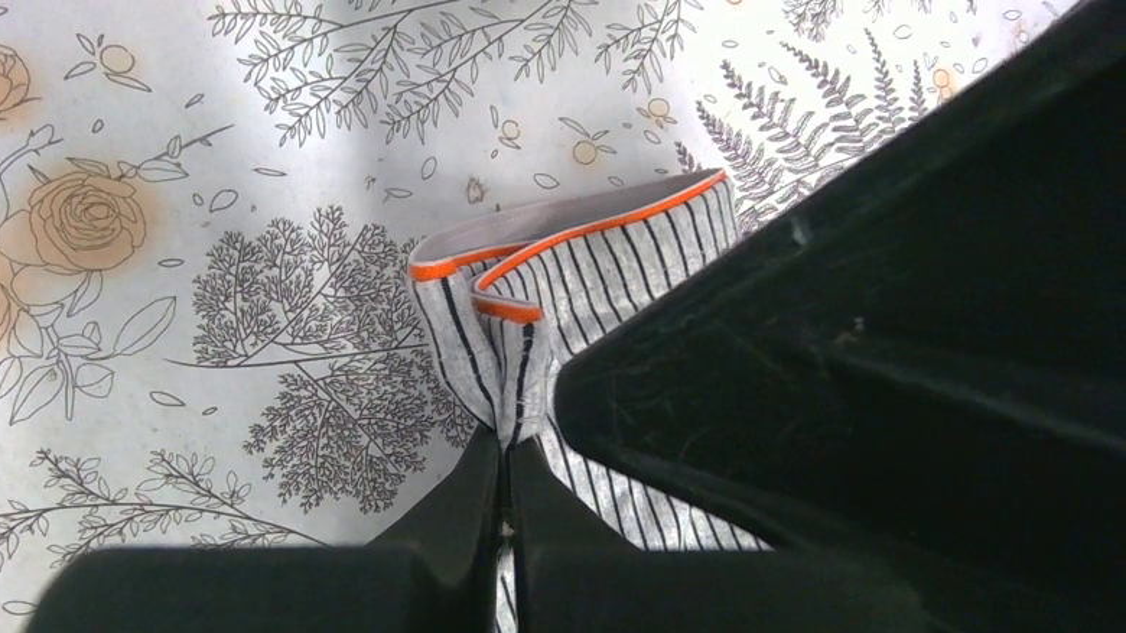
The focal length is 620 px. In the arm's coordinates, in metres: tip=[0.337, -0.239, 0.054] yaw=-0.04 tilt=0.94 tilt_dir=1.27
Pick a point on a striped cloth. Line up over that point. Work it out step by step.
Striped cloth: pixel (542, 273)
Where the gripper would land: (508, 431)
Gap right in the image ≈ 0.018 m
Gap up in the image ≈ 0.043 m
Image right, in the arm's axes = (cos(yaw), sin(yaw)) = (cos(-0.04), sin(-0.04)) = (0.999, -0.040)
Image up, in the arm's axes = (-sin(yaw), cos(yaw)) = (0.040, 0.999)
Move = gap right × image right + gap up × image up = 0.018 × (0.999, -0.040) + 0.043 × (0.040, 0.999) = (0.020, 0.042) m
Goal = tip + move = (0.337, -0.239) + (0.020, 0.042) = (0.357, -0.197) m
Distance to move = √(0.020² + 0.042²) = 0.047 m
Lined up before moving (within 0.02 m)? 0.047 ≥ 0.02, so no
